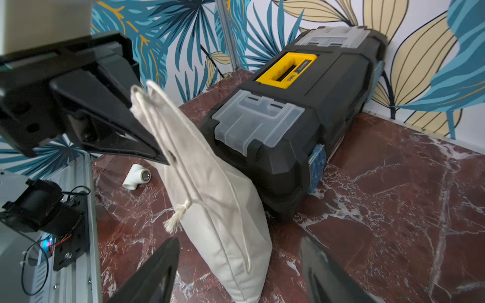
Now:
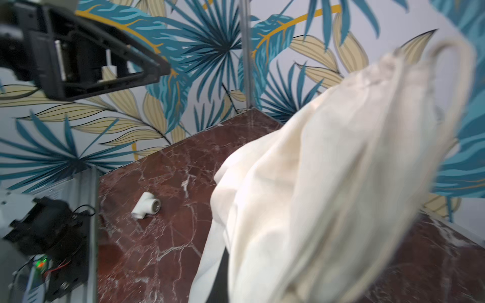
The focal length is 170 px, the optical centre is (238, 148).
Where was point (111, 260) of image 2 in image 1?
[109, 229]
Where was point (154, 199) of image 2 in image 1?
[143, 169]
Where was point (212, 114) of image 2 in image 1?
[197, 82]
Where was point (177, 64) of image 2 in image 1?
[146, 29]
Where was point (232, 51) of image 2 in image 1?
[204, 6]
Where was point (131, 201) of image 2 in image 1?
[123, 176]
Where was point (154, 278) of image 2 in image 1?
[150, 237]
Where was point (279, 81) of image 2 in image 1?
[259, 28]
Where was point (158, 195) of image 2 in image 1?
[148, 166]
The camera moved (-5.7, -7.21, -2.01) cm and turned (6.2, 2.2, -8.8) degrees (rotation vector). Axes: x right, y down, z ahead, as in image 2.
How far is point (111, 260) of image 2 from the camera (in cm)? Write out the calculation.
Same point in image 1: (109, 229)
Lens distortion: small, but non-square pixels can throw off triangulation
Depth by eye ~ 40.8 cm
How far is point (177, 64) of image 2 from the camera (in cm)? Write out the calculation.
Same point in image 1: (146, 29)
Lens distortion: small, but non-square pixels can throw off triangulation
Depth by eye ~ 65.0 cm
